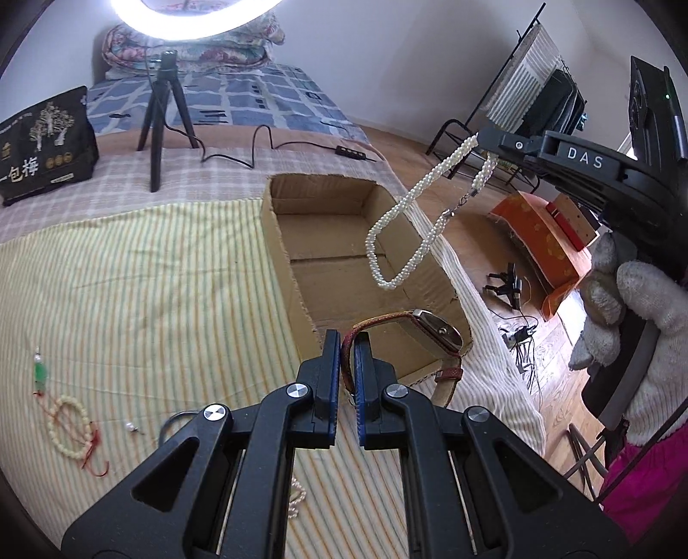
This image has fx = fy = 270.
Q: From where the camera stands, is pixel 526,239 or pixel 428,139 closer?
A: pixel 526,239
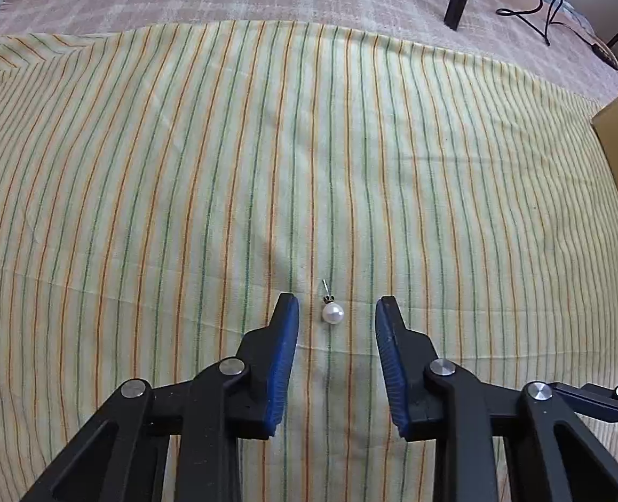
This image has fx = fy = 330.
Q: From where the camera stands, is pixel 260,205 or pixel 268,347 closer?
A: pixel 268,347
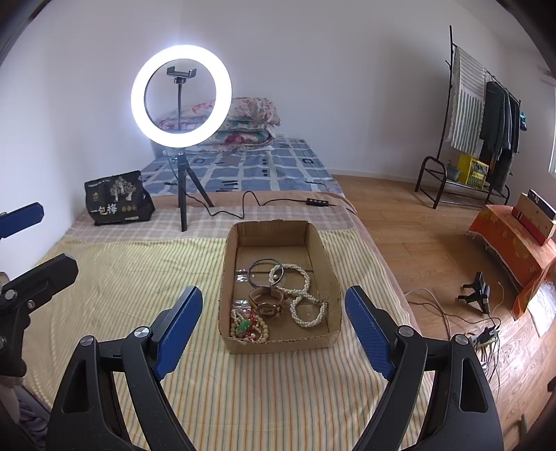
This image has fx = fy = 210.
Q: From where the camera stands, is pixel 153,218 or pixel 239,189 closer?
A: pixel 153,218
